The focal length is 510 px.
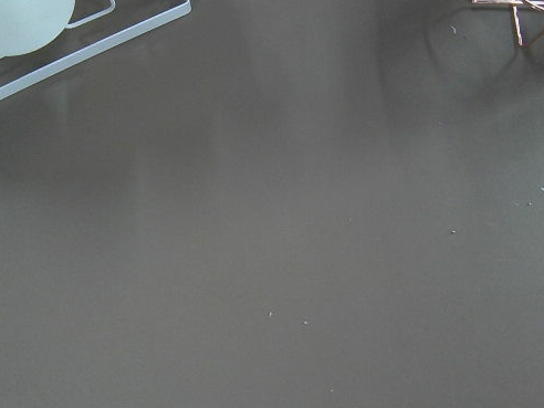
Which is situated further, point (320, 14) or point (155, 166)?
point (320, 14)

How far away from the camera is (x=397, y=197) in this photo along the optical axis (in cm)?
40.8

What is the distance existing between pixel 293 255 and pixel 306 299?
0.110ft

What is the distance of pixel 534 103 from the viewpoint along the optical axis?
43.2 cm

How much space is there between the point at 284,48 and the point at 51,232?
0.775ft

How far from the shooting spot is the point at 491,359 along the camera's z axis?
15.29 inches

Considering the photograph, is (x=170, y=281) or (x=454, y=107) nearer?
(x=170, y=281)

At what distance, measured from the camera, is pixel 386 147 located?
0.416 metres

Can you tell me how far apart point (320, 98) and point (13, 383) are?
31.3cm

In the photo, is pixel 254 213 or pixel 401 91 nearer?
pixel 254 213

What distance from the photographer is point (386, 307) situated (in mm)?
390

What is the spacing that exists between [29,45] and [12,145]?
106 millimetres

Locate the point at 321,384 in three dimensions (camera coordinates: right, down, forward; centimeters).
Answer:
(3.6, 13.1, 37.6)

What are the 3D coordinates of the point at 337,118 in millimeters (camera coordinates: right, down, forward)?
(54, -69, 418)

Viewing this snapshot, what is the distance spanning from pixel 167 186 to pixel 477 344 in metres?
0.264

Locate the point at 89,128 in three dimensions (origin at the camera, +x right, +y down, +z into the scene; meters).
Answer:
(-0.144, -0.059, 0.404)

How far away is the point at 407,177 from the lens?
1.352 ft

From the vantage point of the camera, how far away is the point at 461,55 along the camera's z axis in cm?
43.7

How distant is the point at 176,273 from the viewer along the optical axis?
386 millimetres

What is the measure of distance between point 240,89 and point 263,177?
7.7cm

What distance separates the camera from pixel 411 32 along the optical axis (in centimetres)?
43.8
